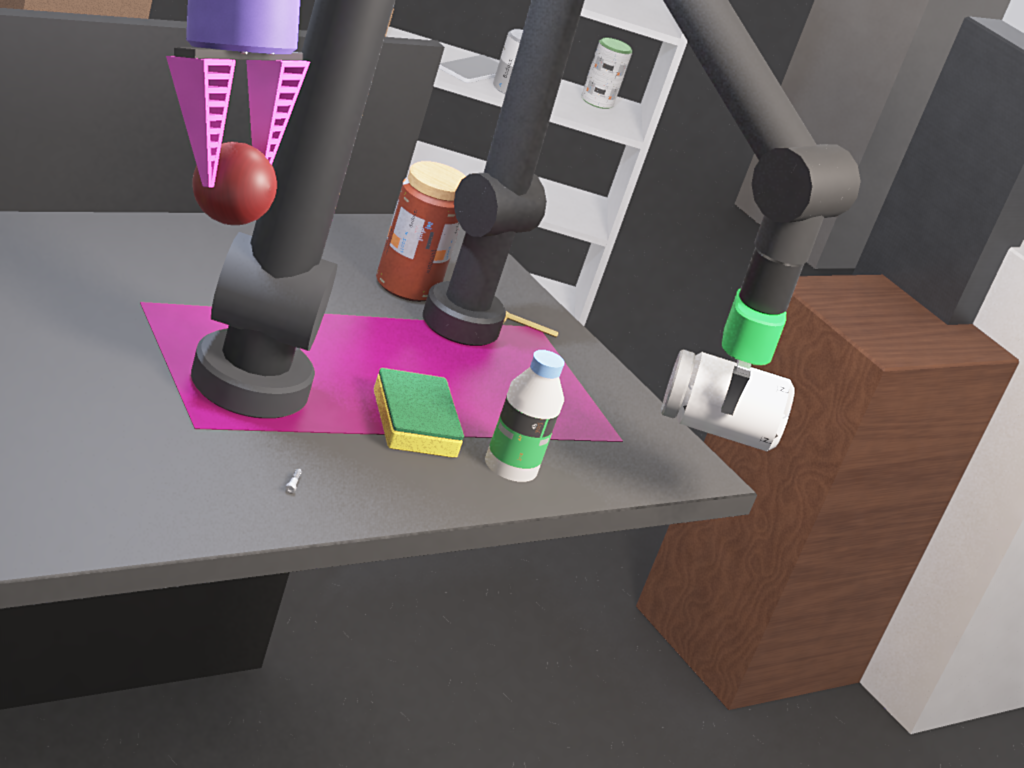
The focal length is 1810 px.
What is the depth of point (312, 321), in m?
1.67
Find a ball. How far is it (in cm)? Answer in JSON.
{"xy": [237, 186], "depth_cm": 121.5}
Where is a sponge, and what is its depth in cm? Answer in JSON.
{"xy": [418, 413], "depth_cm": 176.2}
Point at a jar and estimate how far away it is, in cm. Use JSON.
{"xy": [707, 395], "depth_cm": 171.1}
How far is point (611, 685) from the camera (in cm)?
303.5
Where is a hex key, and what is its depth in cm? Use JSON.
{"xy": [531, 325], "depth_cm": 205.0}
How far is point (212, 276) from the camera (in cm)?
193.6
